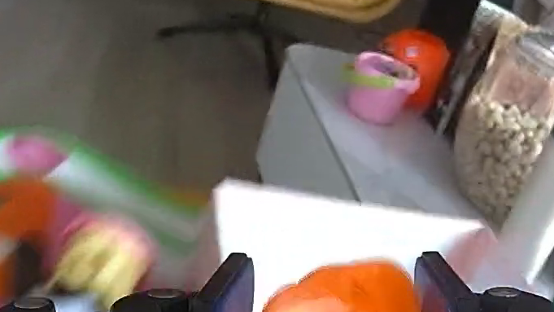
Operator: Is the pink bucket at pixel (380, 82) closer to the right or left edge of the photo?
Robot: Right
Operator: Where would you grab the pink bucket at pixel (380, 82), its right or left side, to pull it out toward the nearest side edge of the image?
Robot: Right
